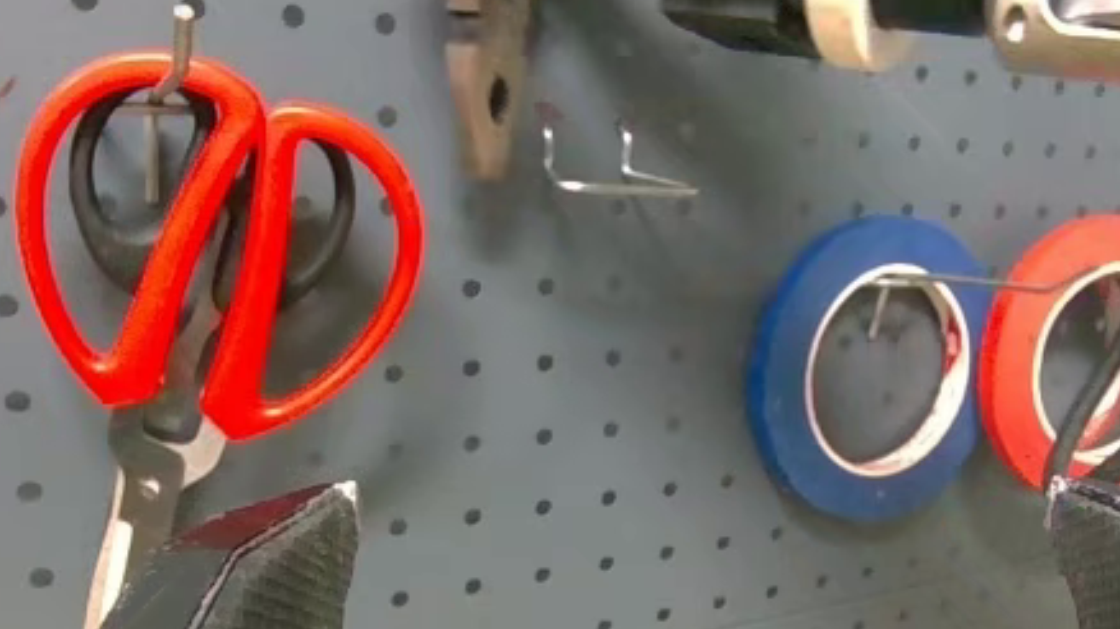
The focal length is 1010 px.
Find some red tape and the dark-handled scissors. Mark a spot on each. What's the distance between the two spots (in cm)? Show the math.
Red tape: at (1093, 246), depth ≈ 38.6 cm
Dark-handled scissors: at (180, 412), depth ≈ 24.3 cm
Offset across the image ≈ 29.8 cm
Depth offset = 38.6 - 24.3 = 14.3 cm
Total distance = √(offset across the image² + depth offset²) = √(29.8² + 14.3²) = 33.1 cm
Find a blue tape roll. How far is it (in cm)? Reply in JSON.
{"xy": [850, 251], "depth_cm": 34.7}
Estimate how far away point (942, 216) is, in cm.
37.4
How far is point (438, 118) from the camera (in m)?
0.276
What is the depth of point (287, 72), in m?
0.256
